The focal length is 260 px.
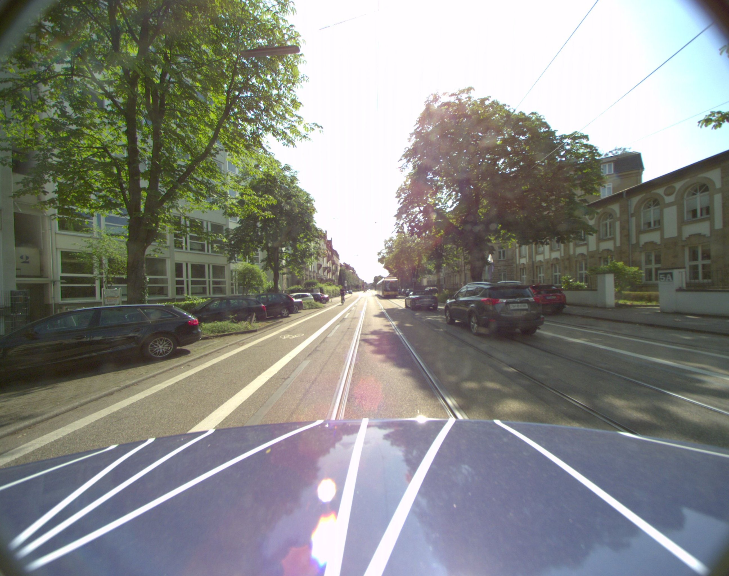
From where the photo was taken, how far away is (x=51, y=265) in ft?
43.5

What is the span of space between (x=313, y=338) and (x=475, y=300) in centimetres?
569

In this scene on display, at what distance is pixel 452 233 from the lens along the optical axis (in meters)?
22.4

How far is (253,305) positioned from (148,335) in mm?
6599

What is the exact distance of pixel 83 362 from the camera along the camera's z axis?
532 cm

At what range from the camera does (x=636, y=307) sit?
13.7 metres

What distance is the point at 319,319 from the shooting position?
50.2 feet

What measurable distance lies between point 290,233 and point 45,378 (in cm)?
1645

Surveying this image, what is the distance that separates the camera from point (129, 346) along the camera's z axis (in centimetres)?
581

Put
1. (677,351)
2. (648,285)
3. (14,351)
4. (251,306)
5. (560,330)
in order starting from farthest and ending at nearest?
(648,285) > (251,306) > (560,330) > (677,351) > (14,351)

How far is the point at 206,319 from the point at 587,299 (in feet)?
67.2

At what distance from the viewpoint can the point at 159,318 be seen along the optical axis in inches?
287

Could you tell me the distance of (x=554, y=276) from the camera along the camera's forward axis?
26.5m

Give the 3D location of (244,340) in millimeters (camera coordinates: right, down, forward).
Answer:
(-4335, 1776, 9123)

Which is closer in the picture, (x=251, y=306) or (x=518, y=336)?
(x=518, y=336)

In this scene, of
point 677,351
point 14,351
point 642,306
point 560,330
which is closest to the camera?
point 14,351

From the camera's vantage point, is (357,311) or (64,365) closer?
(64,365)

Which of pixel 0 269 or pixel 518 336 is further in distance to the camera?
pixel 0 269

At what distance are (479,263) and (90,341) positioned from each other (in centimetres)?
2153

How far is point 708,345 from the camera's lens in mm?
6722

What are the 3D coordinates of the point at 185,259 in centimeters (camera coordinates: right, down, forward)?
(-1446, -250, 2049)

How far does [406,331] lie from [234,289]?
24.9 metres

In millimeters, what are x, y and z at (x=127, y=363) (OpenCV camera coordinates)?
(-5448, 1649, 5844)
